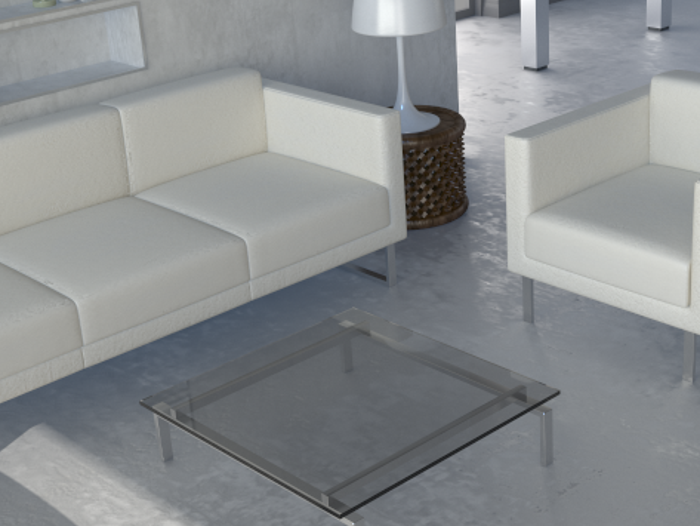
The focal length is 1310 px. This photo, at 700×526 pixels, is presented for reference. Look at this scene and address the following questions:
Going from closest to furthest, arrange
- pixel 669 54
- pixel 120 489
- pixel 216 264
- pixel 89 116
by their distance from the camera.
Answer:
pixel 120 489 < pixel 216 264 < pixel 89 116 < pixel 669 54

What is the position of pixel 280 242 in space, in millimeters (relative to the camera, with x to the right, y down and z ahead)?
(-207, -62, 3949)

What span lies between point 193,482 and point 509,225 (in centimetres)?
126

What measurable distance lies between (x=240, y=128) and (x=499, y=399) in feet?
5.55

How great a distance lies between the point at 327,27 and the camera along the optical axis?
4975 millimetres

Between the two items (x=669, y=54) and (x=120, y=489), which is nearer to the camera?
(x=120, y=489)

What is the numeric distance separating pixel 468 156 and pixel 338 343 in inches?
85.9

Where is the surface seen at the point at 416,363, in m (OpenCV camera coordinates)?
(0.17, 0.26, 3.42)

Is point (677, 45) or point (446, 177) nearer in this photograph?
point (446, 177)

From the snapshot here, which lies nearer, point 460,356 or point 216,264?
point 460,356

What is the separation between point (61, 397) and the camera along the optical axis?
380 cm

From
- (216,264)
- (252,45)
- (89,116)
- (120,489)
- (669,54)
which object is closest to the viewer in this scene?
(120,489)

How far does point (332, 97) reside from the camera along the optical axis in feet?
14.3

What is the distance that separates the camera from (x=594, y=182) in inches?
160

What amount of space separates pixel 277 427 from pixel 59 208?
1.32m

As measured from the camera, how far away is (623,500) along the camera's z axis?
3.11 m

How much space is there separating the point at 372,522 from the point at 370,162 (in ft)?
4.79

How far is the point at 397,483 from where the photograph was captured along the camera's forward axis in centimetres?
290

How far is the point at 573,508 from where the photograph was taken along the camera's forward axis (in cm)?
309

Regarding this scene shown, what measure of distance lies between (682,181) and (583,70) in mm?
2855

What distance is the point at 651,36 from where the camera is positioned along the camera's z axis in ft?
24.0

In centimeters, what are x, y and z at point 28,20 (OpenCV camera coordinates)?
(-100, -76, 416)

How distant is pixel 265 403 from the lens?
129 inches
